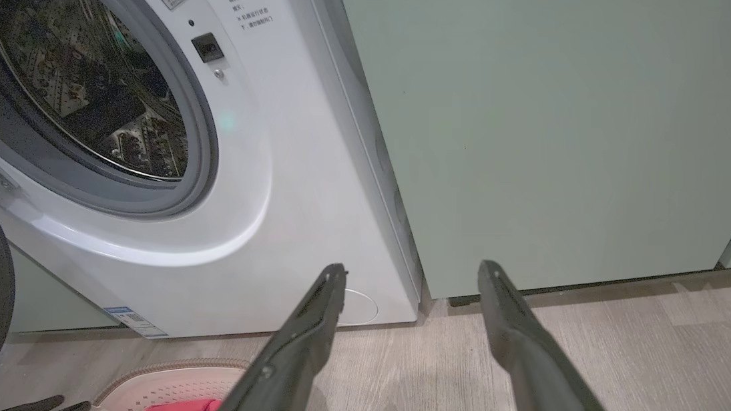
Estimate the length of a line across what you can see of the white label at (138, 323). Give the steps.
Actual span ≈ 10.6 cm
Edge pixels: (113, 307), (158, 336)
Span in the image = √((158 - 113)² + (336 - 307)²) = 54 px
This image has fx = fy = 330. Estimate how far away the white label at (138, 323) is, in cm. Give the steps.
Depth = focal length × actual span / span in the image = 330 × 10.6 / 54 = 64.8 cm
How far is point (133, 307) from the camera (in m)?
0.59
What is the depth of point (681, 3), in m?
0.25
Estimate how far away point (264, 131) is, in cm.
34.3
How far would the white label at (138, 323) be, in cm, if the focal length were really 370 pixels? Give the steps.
Depth = focal length × actual span / span in the image = 370 × 10.6 / 54 = 72.6 cm
